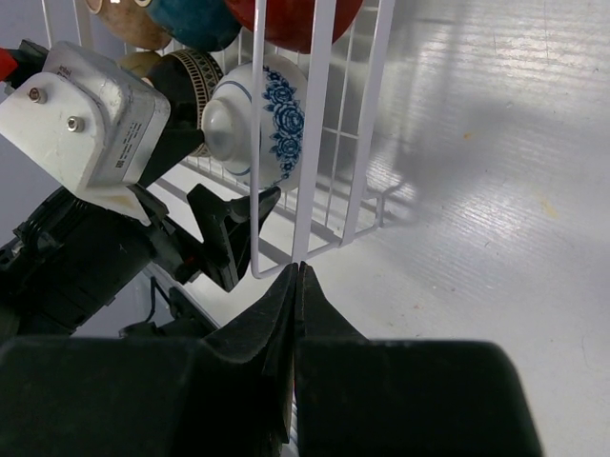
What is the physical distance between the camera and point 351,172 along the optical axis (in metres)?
0.345

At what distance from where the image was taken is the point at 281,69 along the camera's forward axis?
290mm

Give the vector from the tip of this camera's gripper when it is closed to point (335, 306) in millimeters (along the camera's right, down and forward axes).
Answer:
(30, 67, 255)

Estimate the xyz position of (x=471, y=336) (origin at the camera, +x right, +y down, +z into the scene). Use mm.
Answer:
(127, 88, 298)

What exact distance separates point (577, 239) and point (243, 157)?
0.236 metres

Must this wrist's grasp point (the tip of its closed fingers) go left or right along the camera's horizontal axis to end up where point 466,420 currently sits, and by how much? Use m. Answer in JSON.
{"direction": "right", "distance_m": 0.018}

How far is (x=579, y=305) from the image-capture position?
0.777ft

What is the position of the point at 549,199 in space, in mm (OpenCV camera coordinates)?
(150, -17, 235)

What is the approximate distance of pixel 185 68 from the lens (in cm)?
35.5

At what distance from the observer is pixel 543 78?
22.2cm

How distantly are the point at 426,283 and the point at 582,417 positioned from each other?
13.6cm

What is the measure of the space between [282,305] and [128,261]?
0.503 feet

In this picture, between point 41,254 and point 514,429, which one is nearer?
point 514,429

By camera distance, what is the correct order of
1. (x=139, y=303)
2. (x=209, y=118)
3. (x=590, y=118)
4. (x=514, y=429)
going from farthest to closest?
(x=139, y=303), (x=209, y=118), (x=590, y=118), (x=514, y=429)

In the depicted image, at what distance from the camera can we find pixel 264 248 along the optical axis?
286 millimetres

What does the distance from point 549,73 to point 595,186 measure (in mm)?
71

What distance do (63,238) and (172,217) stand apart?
463 millimetres

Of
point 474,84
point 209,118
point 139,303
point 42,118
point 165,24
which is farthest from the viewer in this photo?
point 139,303

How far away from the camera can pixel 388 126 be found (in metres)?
0.305

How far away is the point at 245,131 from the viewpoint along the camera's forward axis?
284 mm

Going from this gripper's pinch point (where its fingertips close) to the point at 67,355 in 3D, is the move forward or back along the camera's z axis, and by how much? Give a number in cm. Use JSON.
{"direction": "back", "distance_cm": 11.6}

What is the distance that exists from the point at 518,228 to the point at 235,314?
43.6 centimetres

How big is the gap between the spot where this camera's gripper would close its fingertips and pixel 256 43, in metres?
0.115

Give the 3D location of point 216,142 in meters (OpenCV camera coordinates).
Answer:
(-0.078, -0.068, 0.303)

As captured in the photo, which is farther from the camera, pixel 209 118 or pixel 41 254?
pixel 209 118

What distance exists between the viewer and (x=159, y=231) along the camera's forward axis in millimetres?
214
